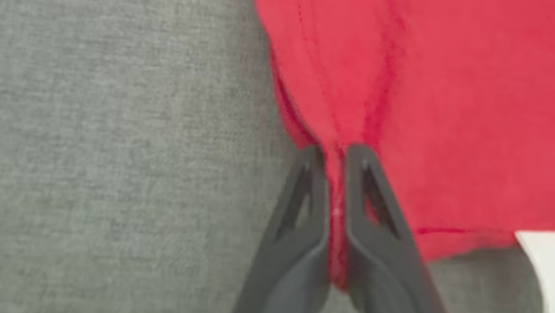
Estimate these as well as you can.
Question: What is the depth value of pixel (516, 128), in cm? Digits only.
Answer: 14.5

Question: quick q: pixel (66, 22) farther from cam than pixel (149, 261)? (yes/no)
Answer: Yes.

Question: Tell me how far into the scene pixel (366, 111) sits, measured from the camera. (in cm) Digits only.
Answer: 14.2

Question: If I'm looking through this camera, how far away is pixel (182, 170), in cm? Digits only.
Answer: 13.4

